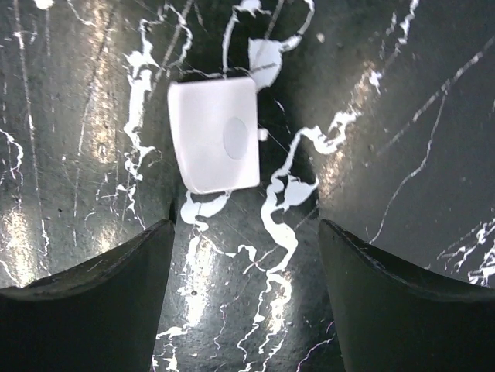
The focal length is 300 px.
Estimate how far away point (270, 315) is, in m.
0.197
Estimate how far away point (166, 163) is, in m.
0.138
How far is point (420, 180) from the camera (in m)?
0.149
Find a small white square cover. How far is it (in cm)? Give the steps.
Pixel: (212, 112)
Endpoints: (210, 80), (219, 191)
Size in pixels = √((219 − 210)² + (191 − 80)²) = 111 px
Real size ≈ 4.8 cm
Depth = focal length × real size / size in pixels = 300 × 4.8 / 111 = 13.0 cm
